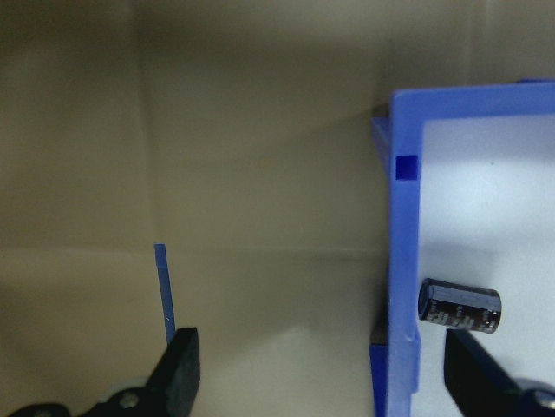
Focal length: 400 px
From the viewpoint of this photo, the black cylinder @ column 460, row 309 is 11 inches away.
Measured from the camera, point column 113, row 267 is 14 inches away.
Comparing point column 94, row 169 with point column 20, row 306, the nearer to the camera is point column 94, row 169.
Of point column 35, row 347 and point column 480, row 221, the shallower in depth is point column 480, row 221.
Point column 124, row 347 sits 15 inches from the camera.
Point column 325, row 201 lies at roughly 12 inches from the camera.
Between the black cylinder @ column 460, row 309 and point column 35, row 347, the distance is 16 inches.
